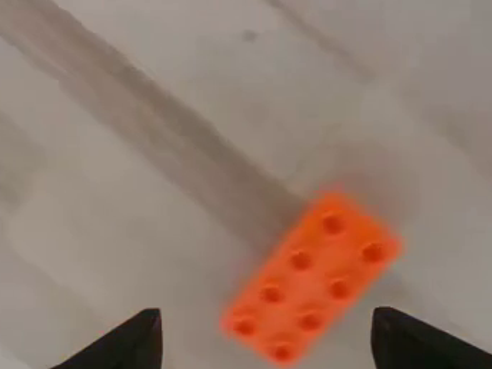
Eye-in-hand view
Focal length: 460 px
Edge to edge, the small orange studded plastic brick spans 1.3 in.
A ruler laid along the small orange studded plastic brick would read about 2.5 in.
